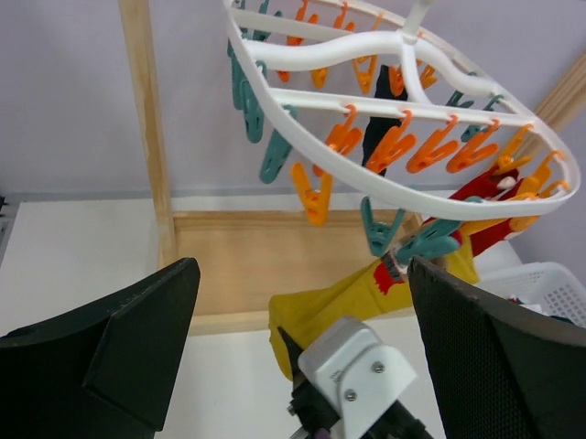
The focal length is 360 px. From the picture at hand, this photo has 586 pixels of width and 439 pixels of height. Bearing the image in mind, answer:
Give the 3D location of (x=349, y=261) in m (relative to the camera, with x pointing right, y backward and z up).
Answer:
(0.110, -0.767, -0.088)

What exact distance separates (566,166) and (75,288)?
721 millimetres

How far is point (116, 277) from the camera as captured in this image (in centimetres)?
65.1

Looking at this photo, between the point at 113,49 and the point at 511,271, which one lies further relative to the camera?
the point at 511,271

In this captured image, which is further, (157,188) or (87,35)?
(87,35)

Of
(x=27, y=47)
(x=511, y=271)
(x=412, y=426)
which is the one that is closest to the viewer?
(x=412, y=426)

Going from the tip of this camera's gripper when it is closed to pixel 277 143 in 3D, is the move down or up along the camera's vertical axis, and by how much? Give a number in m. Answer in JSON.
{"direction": "up", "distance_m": 0.078}

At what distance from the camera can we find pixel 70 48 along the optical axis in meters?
0.53

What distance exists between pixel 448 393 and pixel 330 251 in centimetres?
66.8

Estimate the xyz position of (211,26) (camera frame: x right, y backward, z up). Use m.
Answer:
(-0.133, -0.545, 0.298)

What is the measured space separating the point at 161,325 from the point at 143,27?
303mm

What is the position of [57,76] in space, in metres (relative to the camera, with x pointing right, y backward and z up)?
(-0.382, -0.561, 0.228)

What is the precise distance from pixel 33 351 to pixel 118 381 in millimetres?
32

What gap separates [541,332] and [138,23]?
36.2 cm

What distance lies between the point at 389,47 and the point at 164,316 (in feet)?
1.12

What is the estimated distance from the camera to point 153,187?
0.45m

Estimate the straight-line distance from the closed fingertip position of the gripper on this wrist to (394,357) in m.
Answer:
0.08

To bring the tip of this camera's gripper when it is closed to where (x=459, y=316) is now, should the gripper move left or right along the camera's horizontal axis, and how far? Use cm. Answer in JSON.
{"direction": "right", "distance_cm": 4.4}

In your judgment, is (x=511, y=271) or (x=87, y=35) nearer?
(x=87, y=35)

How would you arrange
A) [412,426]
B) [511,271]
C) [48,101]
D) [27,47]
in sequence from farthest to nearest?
[511,271], [48,101], [27,47], [412,426]

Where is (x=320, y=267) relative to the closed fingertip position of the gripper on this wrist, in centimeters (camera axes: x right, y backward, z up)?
(4.5, -59.4, -7.9)

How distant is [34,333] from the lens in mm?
75

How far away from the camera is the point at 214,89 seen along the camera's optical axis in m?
0.63

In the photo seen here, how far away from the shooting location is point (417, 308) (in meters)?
0.14

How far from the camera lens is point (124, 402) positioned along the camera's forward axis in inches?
3.58

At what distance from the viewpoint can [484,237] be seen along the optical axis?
29.2cm

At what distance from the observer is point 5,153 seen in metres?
0.65
